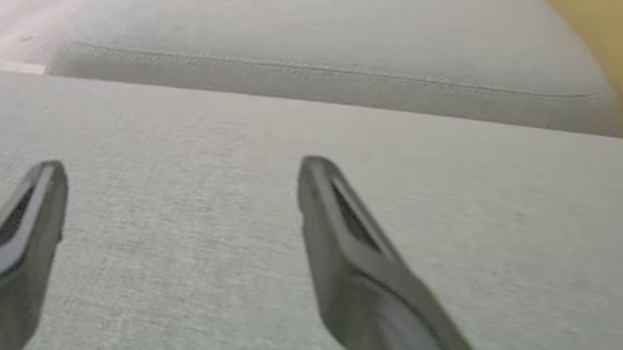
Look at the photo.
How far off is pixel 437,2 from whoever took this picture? Approximately 638 mm.
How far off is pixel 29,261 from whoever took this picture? Approximately 81 mm.
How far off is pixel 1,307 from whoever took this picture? Approximately 73 mm.
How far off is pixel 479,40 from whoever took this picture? Approximately 578 mm.
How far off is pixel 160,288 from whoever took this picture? Approximately 211 mm.
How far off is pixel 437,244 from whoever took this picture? Approximately 263 mm.
